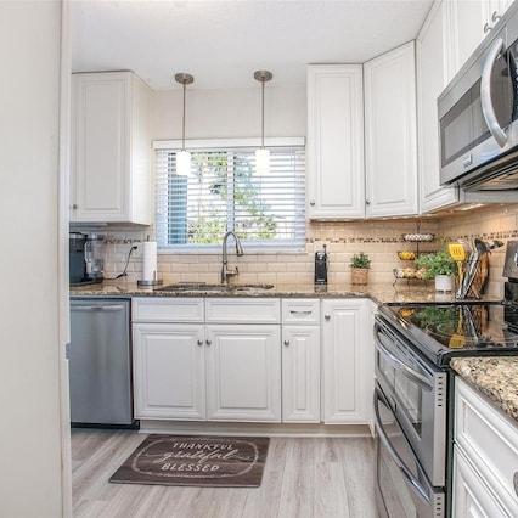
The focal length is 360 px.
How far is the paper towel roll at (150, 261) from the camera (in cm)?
266.8
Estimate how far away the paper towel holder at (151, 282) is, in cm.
265.2
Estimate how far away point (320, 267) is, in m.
2.699
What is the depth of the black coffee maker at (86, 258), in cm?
267.4
